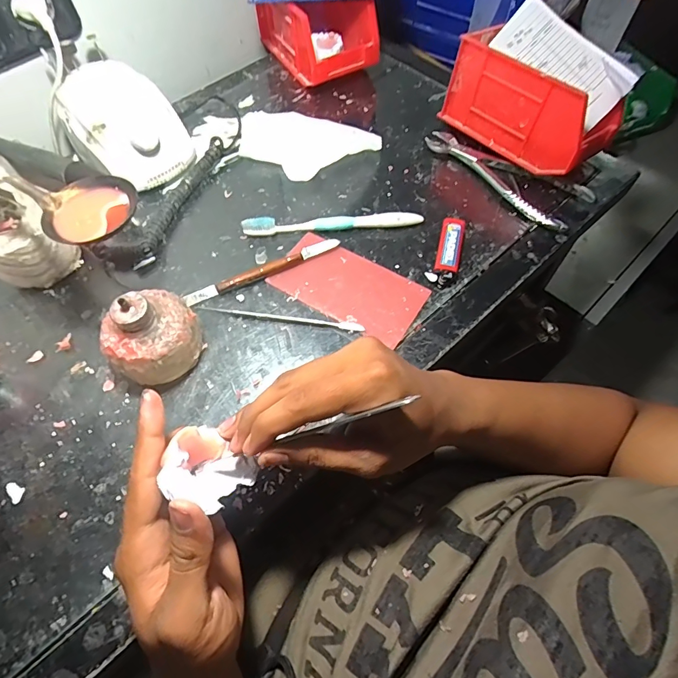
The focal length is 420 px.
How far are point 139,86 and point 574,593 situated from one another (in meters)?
0.588

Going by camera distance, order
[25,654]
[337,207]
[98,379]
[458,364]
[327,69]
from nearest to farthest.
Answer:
[25,654]
[98,379]
[337,207]
[327,69]
[458,364]

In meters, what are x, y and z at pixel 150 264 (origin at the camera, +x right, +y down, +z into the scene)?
(-0.191, -0.076, 0.429)

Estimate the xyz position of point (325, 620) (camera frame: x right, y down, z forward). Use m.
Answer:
(-0.009, 0.199, 0.299)

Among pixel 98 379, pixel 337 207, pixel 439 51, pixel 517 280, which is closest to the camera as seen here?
pixel 98 379

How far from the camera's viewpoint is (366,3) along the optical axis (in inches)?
20.23

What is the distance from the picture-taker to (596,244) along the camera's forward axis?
64.2cm

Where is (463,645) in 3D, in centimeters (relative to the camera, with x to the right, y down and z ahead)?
(7.3, 17.9, 24.8)

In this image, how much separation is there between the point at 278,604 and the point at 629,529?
0.261 metres

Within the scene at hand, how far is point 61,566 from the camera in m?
0.303

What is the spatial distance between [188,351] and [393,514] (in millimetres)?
210

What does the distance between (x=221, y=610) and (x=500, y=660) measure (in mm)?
150

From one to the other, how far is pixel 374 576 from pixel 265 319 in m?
0.229

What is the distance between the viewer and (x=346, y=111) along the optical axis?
1.787 ft

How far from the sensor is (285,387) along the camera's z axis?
0.252 meters

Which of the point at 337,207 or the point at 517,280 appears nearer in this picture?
the point at 517,280

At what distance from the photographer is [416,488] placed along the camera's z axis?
348mm

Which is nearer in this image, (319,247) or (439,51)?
(319,247)

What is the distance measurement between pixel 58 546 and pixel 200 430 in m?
0.150

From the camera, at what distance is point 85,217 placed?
0.330 m

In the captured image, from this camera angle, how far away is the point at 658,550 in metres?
0.219

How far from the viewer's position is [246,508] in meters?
0.320

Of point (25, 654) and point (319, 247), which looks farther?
point (319, 247)
